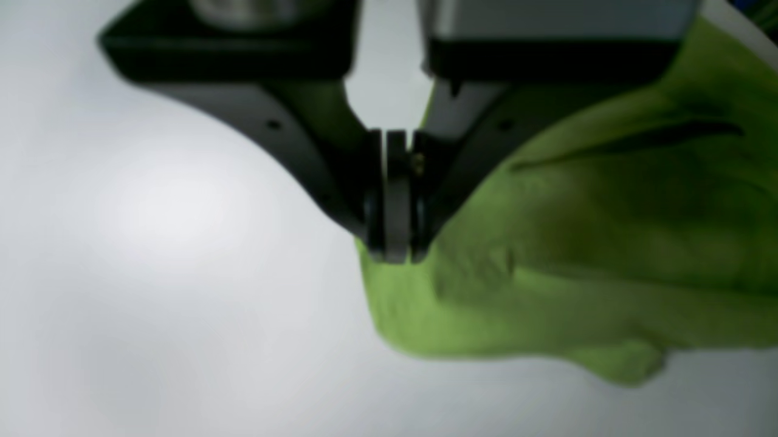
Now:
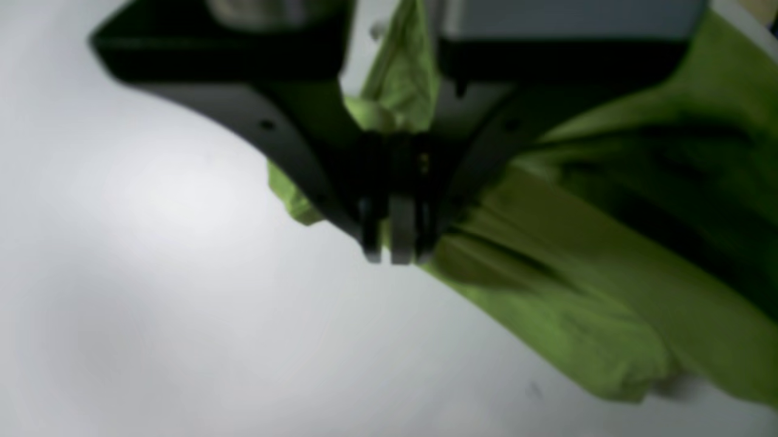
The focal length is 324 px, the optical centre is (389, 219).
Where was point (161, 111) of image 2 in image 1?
[233, 153]
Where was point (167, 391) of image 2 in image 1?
[295, 390]
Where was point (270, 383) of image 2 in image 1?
[381, 367]
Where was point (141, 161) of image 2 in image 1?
[225, 200]
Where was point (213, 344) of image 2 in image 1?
[327, 345]
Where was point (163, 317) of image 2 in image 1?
[279, 331]
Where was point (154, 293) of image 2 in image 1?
[265, 313]
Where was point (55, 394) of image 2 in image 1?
[185, 420]
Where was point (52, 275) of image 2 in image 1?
[159, 315]
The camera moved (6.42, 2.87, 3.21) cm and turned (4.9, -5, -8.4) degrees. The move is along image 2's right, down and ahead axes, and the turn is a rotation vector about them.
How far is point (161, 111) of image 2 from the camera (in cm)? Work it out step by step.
Same point in image 1: (233, 153)
Lens distortion: small
With the camera's turn undone = (233, 153) rotated by (-4.9, 5, 8.4) degrees = (277, 164)
Parallax in x = 277 − 161 = 116 px
Pixels from centre = 277 − 389 = -112 px
Depth = (focal length × move right − pixels from centre × move ahead) / parallax = (324 × 6.42 − (-112) × 3.21) / 116 = (2080.08 − (-359.52)) / 116 = 2439.6 / 116 = 21.0 cm
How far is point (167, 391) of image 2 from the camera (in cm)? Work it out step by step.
Same point in image 1: (295, 390)
Lens distortion: small
With the camera's turn undone = (295, 390) rotated by (-4.9, 5, 8.4) degrees = (295, 408)
Parallax in x = 295 − 167 = 128 px
Pixels from centre = 295 − 389 = -94 px
Depth = (focal length × move right − pixels from centre × move ahead) / parallax = (324 × 6.42 − (-94) × 3.21) / 128 = (2080.08 − (-301.74)) / 128 = 2381.82 / 128 = 18.6 cm
